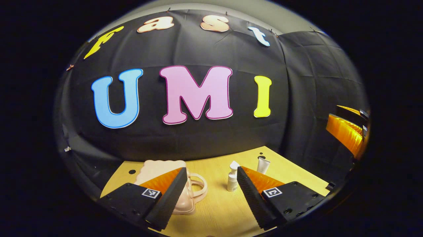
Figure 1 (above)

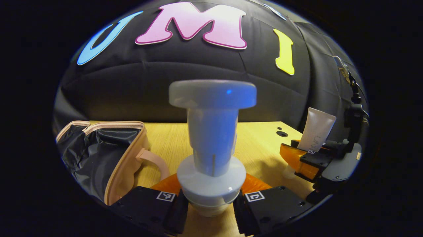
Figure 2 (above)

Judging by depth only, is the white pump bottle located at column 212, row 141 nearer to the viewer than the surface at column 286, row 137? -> yes
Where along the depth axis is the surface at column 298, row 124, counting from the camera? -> ~19.8 inches
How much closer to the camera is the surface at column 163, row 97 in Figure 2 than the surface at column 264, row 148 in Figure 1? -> 15.9 inches
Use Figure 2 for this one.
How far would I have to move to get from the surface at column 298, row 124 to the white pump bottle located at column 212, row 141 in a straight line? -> ~28.0 inches
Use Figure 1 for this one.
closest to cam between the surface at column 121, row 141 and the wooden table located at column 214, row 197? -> the wooden table located at column 214, row 197
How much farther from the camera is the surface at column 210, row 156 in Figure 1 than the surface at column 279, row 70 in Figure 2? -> 11.9 inches
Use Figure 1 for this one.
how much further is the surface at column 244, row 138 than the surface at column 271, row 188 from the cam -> ~23.2 inches
